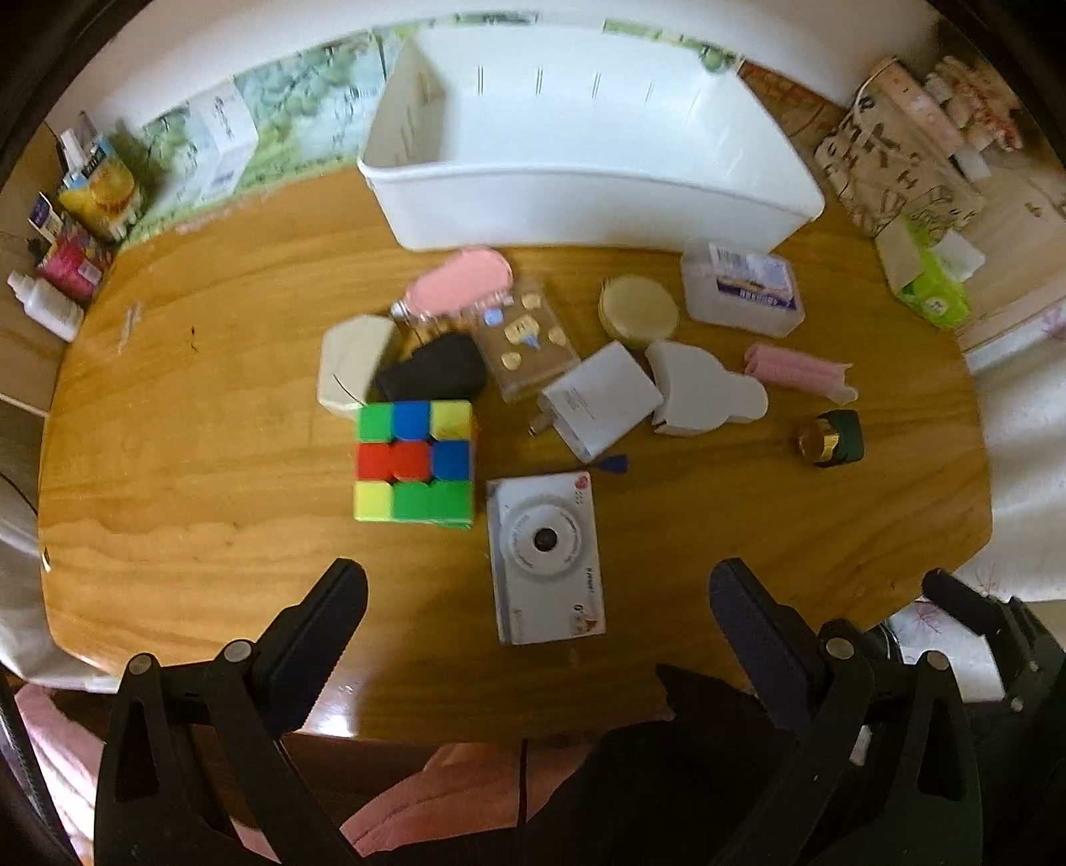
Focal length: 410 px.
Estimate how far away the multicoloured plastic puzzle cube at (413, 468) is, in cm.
24.1
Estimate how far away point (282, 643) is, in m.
0.069
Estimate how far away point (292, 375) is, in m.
0.288
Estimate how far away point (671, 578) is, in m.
0.286
